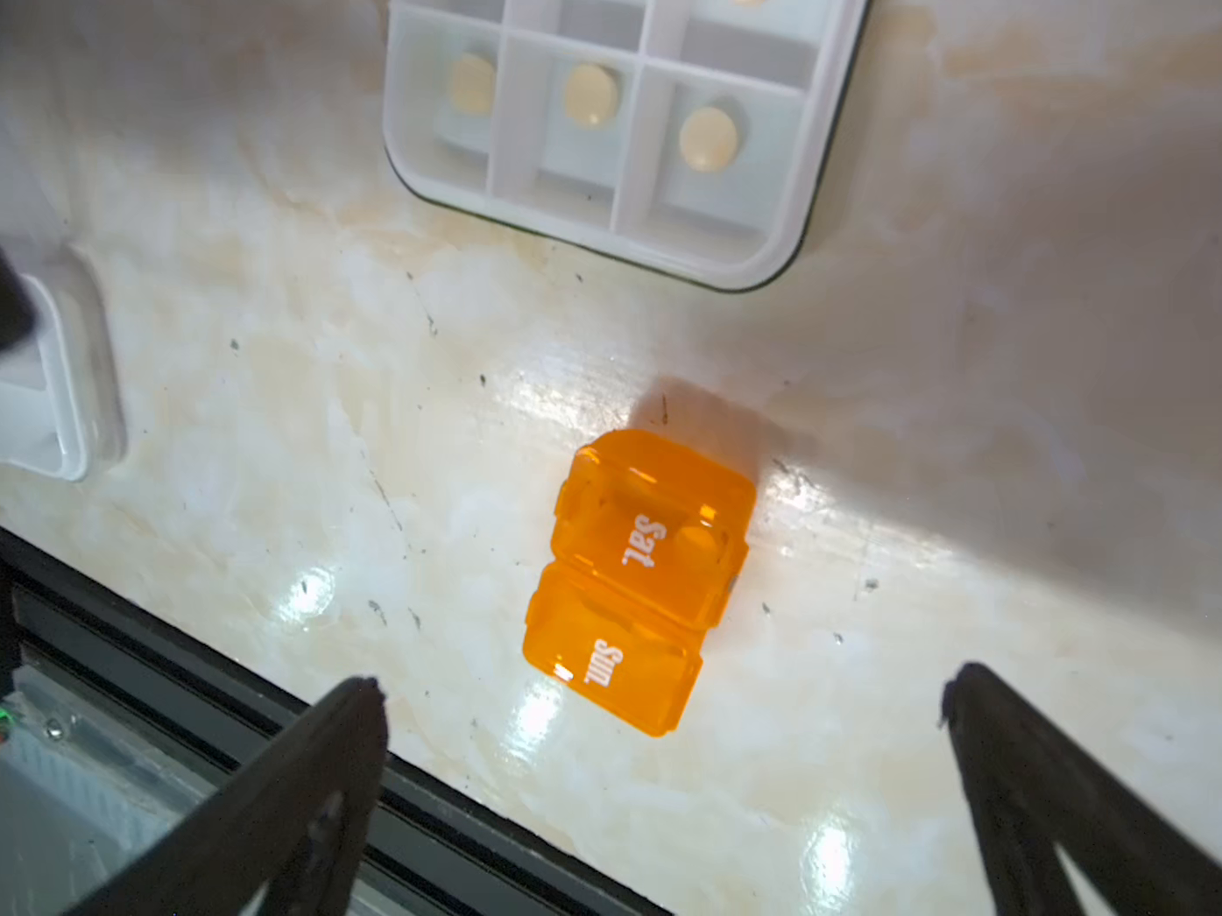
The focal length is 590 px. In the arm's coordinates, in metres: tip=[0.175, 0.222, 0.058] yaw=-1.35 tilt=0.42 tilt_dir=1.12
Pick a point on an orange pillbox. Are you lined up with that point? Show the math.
Orange pillbox: pixel (636, 583)
Where the gripper would land: (723, 603)
Error right in the picture ≈ -0.019 m
Error up in the picture ≈ 0.002 m
Picture right, in the arm's axes = (cos(yaw), sin(yaw)) = (cos(-1.35), sin(-1.35)) = (0.219, -0.976)
Picture up, in the arm's axes = (-sin(yaw), cos(yaw)) = (0.976, 0.219)
Move = error right × picture right + error up × picture up = -0.019 × (0.219, -0.976) + 0.002 × (0.976, 0.219) = (-0.002, 0.019) m
New position = tip + move = (0.175, 0.222) + (-0.002, 0.019) = (0.173, 0.241) m
Length of the move = √((-0.002)² + 0.019²) = 0.019 m
Lined up (within 0.02 m)? 0.019 < 0.02, so yes
